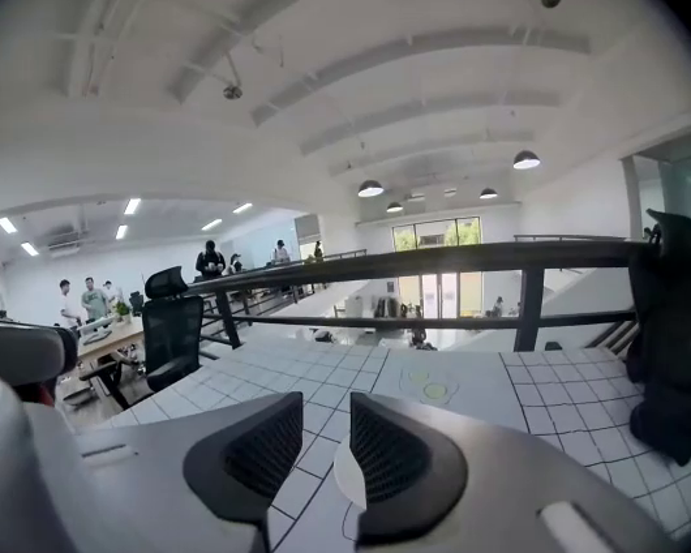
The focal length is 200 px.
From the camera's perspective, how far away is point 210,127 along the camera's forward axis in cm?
225.0

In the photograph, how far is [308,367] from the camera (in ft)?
1.646

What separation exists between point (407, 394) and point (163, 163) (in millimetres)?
3299

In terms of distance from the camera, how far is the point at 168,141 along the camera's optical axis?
1.760 meters

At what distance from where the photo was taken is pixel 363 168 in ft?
17.214

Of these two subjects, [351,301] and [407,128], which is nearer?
[407,128]

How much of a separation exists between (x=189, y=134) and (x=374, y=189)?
127.81 inches

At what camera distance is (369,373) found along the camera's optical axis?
1.449ft

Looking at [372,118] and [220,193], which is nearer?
[220,193]

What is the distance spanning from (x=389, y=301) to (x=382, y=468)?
7.236 m

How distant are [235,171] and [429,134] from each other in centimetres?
419.8

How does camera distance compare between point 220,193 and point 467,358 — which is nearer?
point 467,358

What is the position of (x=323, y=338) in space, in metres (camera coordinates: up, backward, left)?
(-1.517, -4.634, 0.514)

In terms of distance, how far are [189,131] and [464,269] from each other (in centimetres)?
358.6

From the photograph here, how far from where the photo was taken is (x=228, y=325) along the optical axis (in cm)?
104.0

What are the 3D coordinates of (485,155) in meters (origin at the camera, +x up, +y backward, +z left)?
(3.166, -4.228, -3.677)

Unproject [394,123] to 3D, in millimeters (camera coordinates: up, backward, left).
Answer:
(3042, -3396, -1015)

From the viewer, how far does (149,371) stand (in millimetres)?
783

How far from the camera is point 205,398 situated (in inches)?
14.45

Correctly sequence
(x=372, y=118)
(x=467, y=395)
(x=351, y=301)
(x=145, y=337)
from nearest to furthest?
1. (x=467, y=395)
2. (x=145, y=337)
3. (x=372, y=118)
4. (x=351, y=301)

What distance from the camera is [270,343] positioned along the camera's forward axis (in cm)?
68.1

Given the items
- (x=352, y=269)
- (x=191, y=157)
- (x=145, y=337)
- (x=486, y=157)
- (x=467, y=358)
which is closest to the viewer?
(x=467, y=358)

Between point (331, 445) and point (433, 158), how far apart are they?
6221 mm
